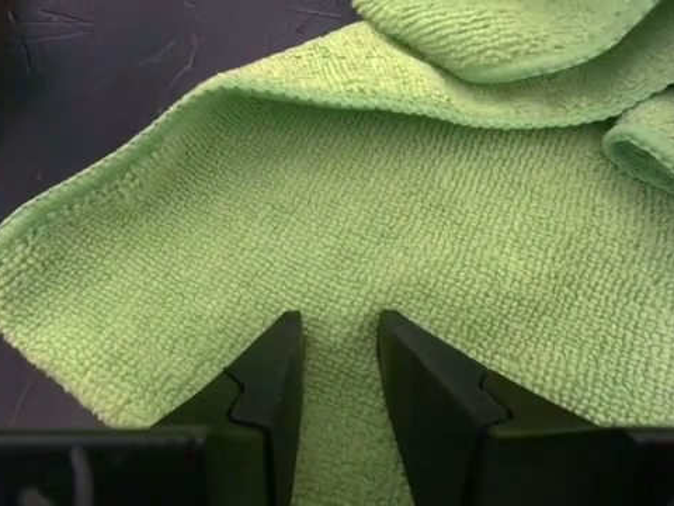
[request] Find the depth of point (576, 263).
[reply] 4.5 inches.
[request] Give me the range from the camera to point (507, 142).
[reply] 4.8 inches.
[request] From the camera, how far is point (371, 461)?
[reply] 3.8 inches.
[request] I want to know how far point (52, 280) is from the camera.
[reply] 4.0 inches.
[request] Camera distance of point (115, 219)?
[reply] 4.2 inches.
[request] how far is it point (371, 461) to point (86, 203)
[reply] 3.5 inches.
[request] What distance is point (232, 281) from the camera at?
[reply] 4.3 inches.
